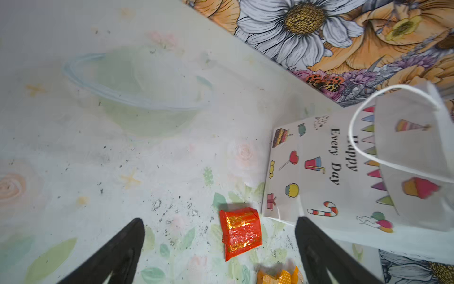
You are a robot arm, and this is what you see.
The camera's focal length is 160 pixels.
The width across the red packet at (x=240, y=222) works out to 0.079 m.
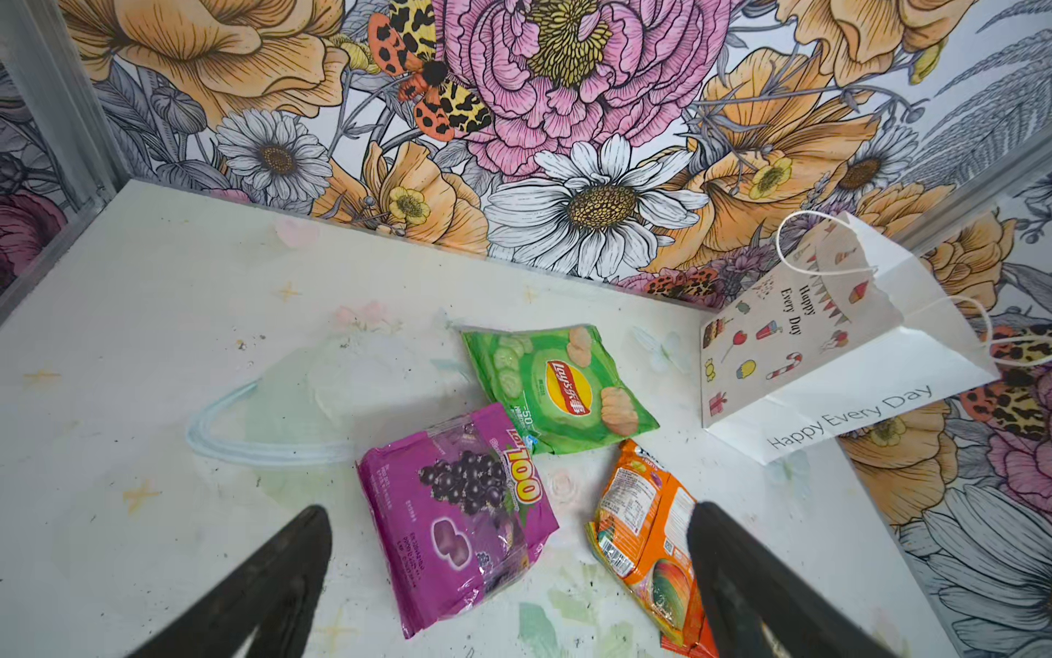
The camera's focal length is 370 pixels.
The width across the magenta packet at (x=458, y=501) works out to 0.150 m.
